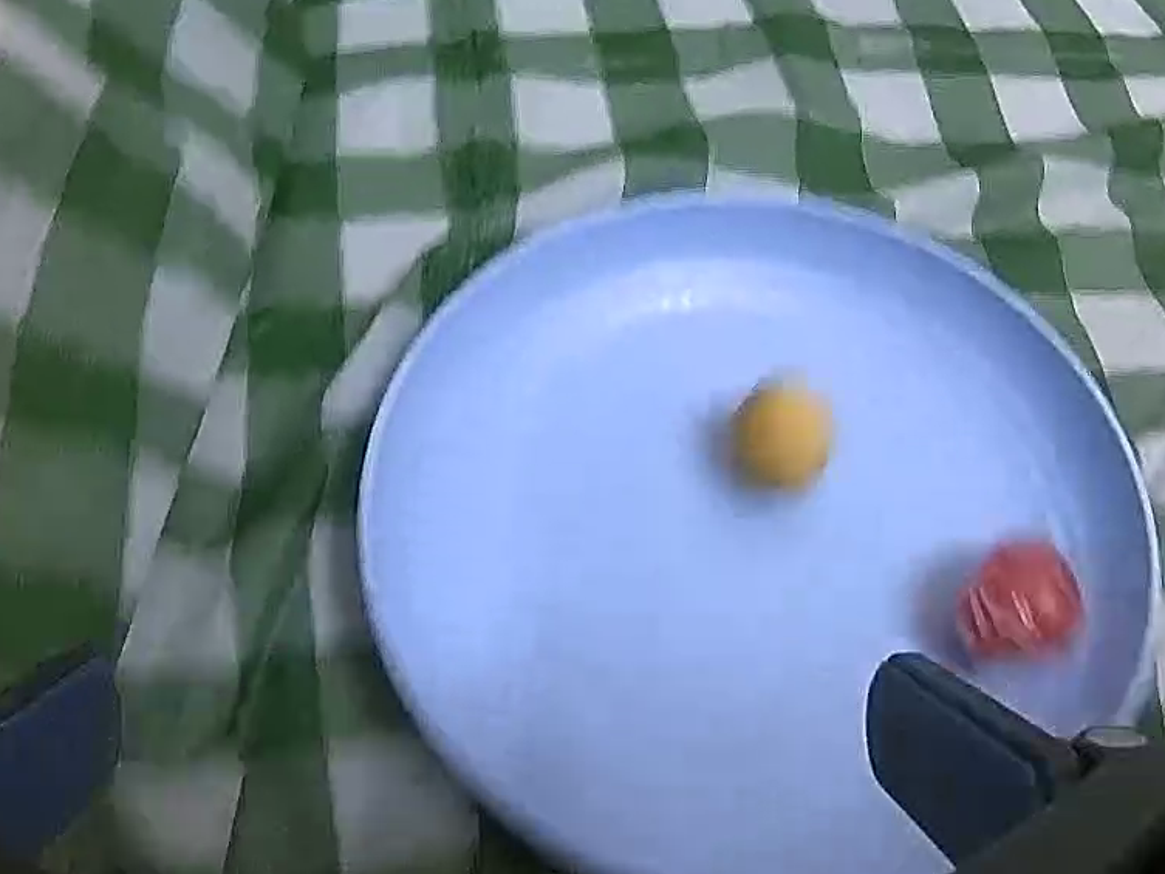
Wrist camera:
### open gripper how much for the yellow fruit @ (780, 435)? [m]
Best guess: 0.027 m.

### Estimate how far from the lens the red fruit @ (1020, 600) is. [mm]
It's roughly 254 mm from the lens.

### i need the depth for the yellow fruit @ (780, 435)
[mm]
I'd say 279 mm.

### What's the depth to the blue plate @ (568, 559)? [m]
0.279 m.

